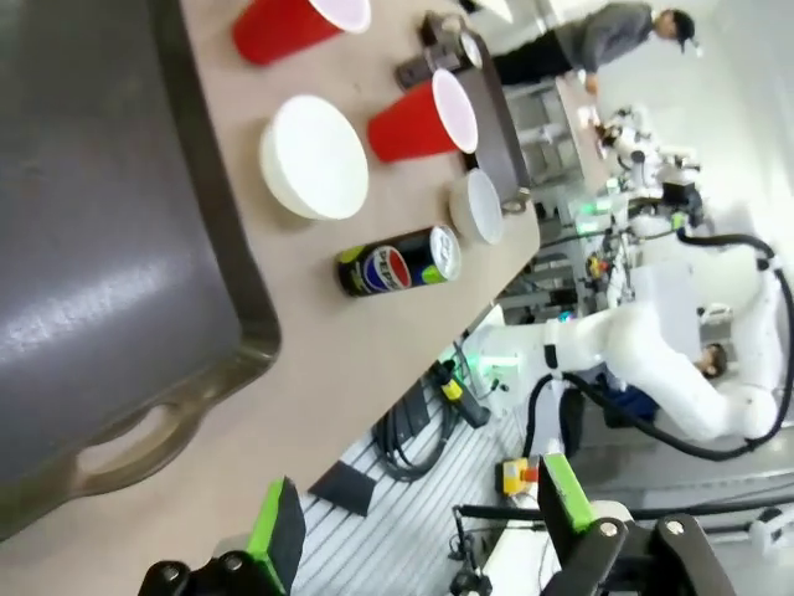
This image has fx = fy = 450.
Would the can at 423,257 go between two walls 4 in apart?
yes
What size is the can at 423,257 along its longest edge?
~4.7 in
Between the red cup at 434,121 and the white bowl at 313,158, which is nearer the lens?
the white bowl
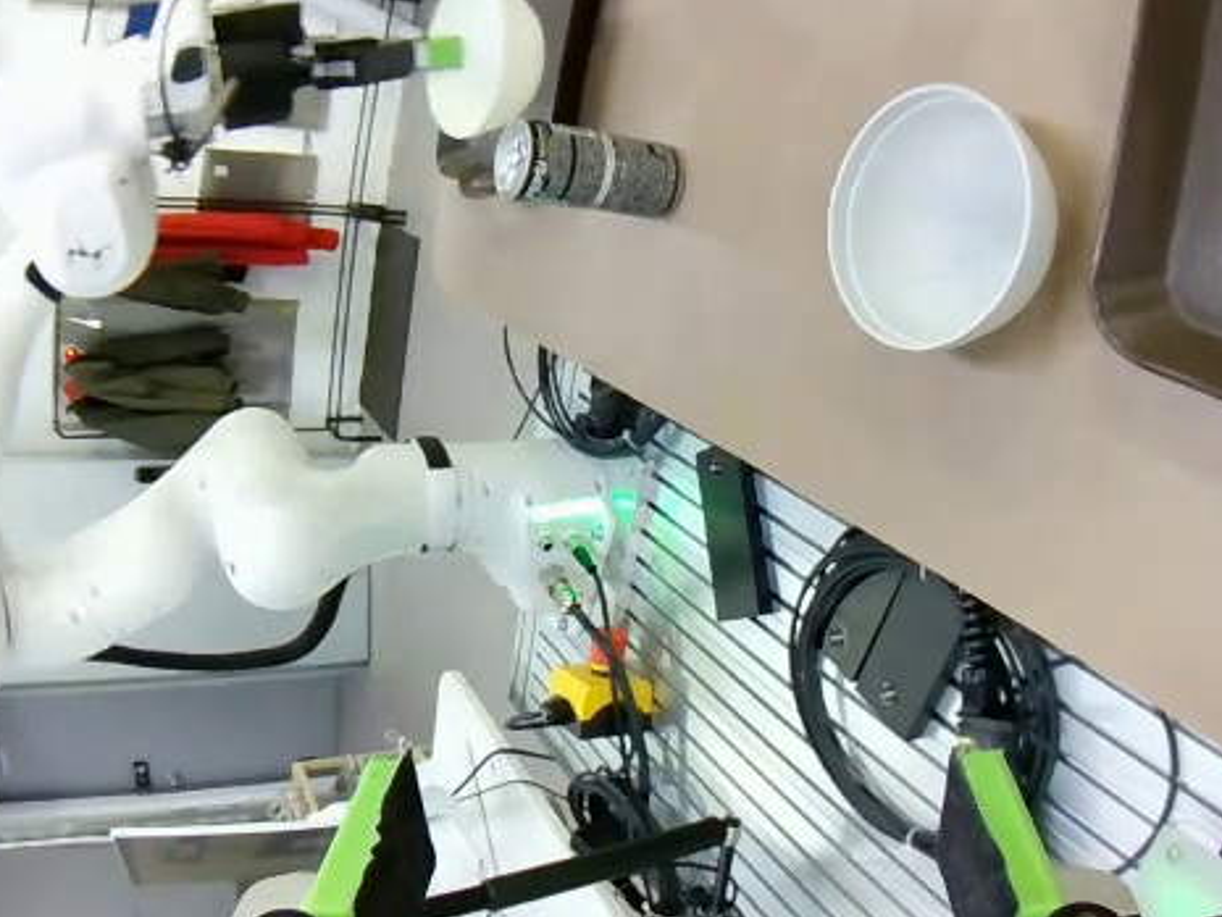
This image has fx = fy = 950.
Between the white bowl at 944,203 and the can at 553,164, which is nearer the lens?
the white bowl
